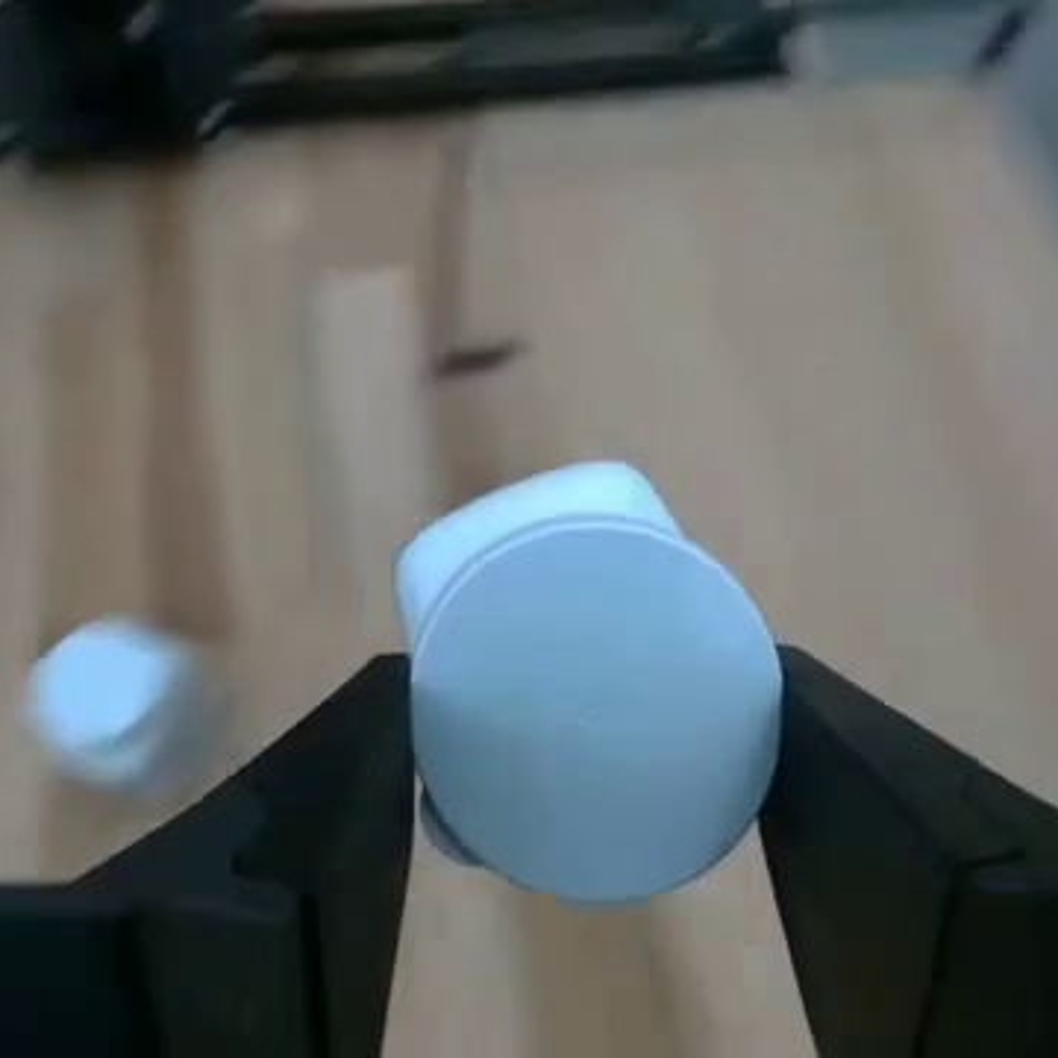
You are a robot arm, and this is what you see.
**Question:** Please work out how wide the white cap at pixel (595, 665) is.
**Answer:** That'd be about 37 millimetres.

**Question:** What's the depth to the white cap at pixel (595, 665)?
**Answer:** About 97 millimetres.

